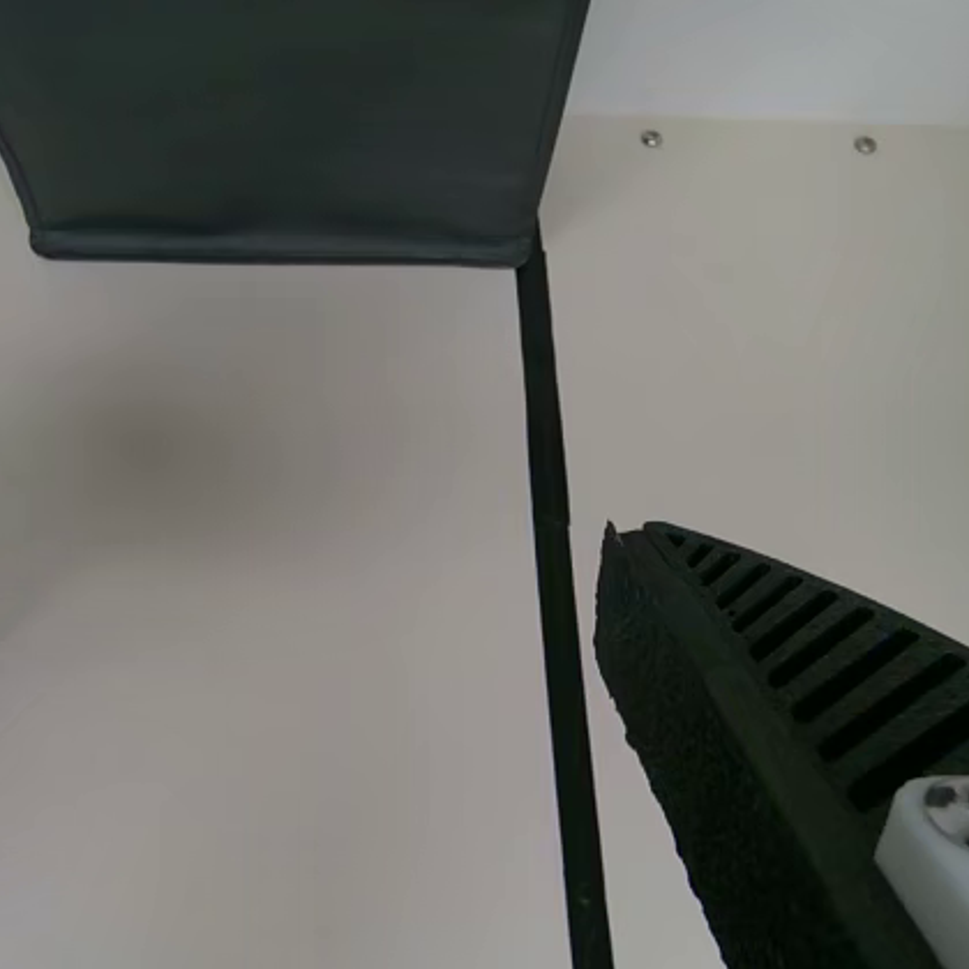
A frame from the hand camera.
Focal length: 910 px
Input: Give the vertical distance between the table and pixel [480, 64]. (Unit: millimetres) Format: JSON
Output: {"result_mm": 133}
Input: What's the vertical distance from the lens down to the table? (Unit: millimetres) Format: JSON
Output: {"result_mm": 429}
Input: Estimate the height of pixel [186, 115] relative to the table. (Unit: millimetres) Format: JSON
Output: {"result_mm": 101}
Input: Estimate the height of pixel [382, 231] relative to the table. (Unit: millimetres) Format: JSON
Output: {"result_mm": 17}
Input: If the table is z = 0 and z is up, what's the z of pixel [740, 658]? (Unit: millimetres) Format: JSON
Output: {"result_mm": 345}
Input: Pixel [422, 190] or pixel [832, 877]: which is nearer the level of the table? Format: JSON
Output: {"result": "pixel [422, 190]"}
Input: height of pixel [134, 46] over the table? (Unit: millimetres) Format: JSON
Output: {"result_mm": 143}
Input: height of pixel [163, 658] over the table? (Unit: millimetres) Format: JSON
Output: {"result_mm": 0}
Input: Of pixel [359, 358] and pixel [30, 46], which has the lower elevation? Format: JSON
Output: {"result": "pixel [359, 358]"}
